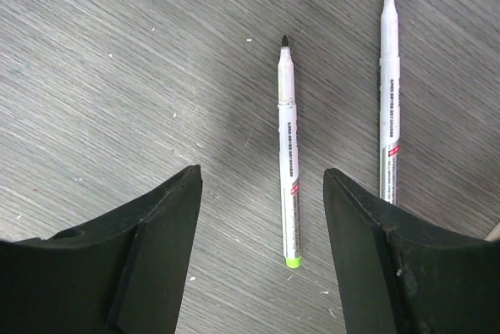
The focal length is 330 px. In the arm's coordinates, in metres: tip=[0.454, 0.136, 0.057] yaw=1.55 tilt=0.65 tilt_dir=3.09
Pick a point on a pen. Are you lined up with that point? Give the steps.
Pen: pixel (286, 79)
Going straight down, the gripper lands at: (260, 149)
Error right in the image ≈ 0.013 m
Error up in the image ≈ 0.040 m
Image right, in the arm's axes = (cos(yaw), sin(yaw)) = (cos(1.55), sin(1.55)) = (0.021, 1.000)
Image up, in the arm's axes = (-sin(yaw), cos(yaw)) = (-1.000, 0.021)
Move = error right × image right + error up × image up = 0.013 × (0.021, 1.000) + 0.040 × (-1.000, 0.021) = (-0.040, 0.014) m
Goal = tip + move = (0.454, 0.136) + (-0.040, 0.014) = (0.414, 0.150) m
Distance to move = √((-0.040)² + 0.014²) = 0.042 m
Lined up (within 0.02 m)? 0.042 ≥ 0.02, so no
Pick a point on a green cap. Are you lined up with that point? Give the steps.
Green cap: pixel (293, 264)
Going straight down, the gripper lands at: (260, 149)
Error right in the image ≈ 0.019 m
Error up in the image ≈ -0.069 m
Image right, in the arm's axes = (cos(yaw), sin(yaw)) = (cos(1.55), sin(1.55)) = (0.021, 1.000)
Image up, in the arm's axes = (-sin(yaw), cos(yaw)) = (-1.000, 0.021)
Move = error right × image right + error up × image up = 0.019 × (0.021, 1.000) + (-0.069) × (-1.000, 0.021) = (0.069, 0.018) m
Goal = tip + move = (0.454, 0.136) + (0.069, 0.018) = (0.523, 0.154) m
Distance to move = √(0.069² + 0.018²) = 0.071 m
Lined up (within 0.02 m)? 0.071 ≥ 0.02, so no
